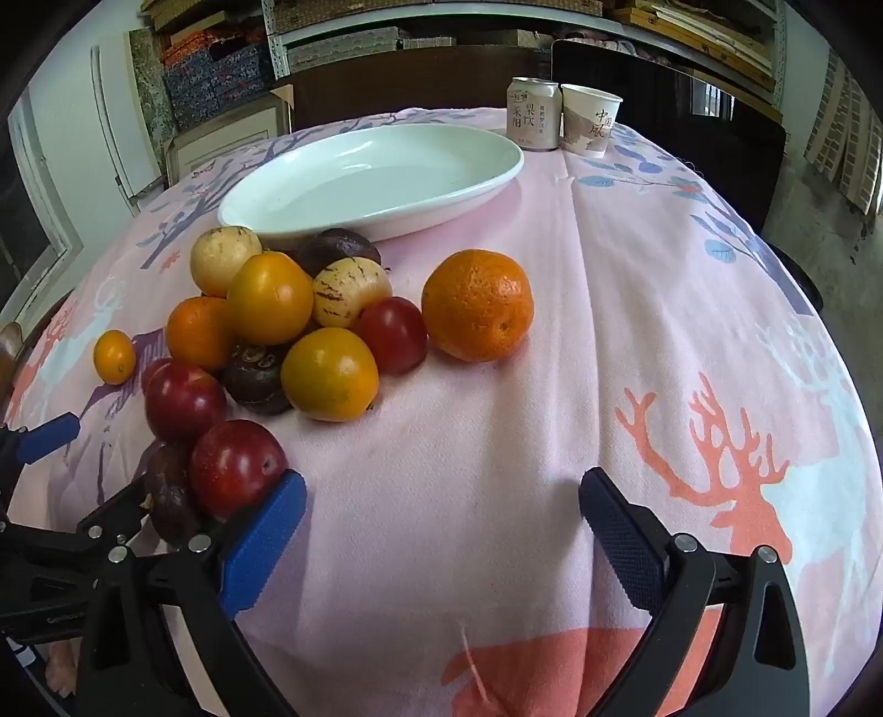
Operator: How far back from the lens is the larger orange at (476, 302)?
a. 0.203 meters b. 0.124 meters
Robot: b. 0.124 meters
Operator: Quick check: width of the larger orange at (476, 302)?
a. 0.022 meters b. 0.044 meters
Robot: b. 0.044 meters
Operator: I want to know how far the paper cup at (590, 110) is from the camera.
a. 0.259 meters b. 0.119 meters
Robot: a. 0.259 meters
